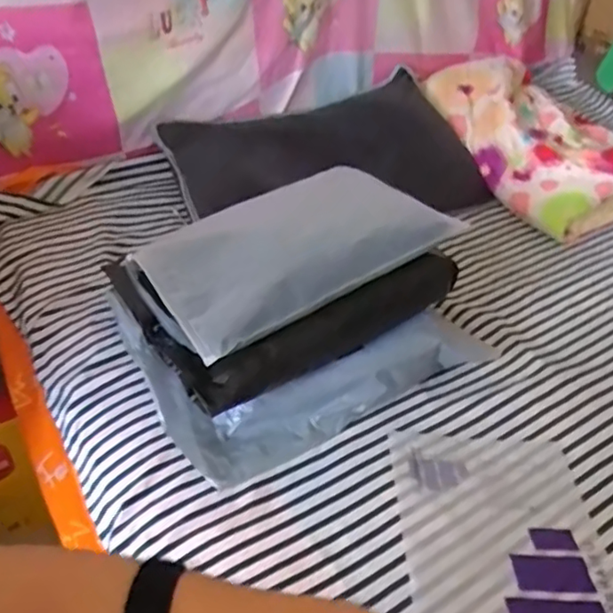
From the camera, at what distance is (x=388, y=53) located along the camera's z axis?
4.345 feet

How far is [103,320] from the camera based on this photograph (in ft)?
2.84

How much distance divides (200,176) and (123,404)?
1.690 ft

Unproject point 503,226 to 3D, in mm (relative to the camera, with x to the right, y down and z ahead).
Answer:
(388, -157, 1185)

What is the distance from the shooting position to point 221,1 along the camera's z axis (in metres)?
1.08

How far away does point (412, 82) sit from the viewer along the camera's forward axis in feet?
4.46

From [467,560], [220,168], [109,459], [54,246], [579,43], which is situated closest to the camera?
[467,560]

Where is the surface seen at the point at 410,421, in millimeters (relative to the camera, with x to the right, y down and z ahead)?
(140, 154, 803)

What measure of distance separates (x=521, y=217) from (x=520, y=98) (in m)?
0.34

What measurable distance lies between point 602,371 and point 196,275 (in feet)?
2.00

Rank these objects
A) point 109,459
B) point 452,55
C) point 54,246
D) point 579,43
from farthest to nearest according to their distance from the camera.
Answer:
1. point 579,43
2. point 452,55
3. point 54,246
4. point 109,459

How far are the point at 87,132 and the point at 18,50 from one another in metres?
0.17

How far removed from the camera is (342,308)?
0.76 metres

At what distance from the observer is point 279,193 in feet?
2.89

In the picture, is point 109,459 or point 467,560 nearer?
point 467,560

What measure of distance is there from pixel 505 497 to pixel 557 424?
0.16m

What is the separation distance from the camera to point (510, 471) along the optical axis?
0.76 meters

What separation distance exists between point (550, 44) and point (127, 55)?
3.669 feet

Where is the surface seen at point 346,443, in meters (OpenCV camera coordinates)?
(0.050, 0.173, 0.759)

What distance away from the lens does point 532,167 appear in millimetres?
1172

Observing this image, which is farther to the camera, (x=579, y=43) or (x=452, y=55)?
(x=579, y=43)

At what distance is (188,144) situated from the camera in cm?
111.4

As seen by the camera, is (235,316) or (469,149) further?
(469,149)
